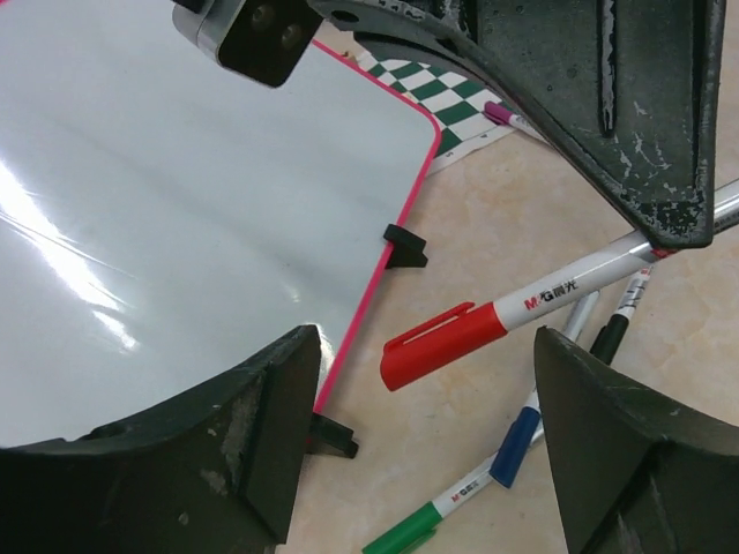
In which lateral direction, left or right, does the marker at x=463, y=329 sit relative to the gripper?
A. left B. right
B. right
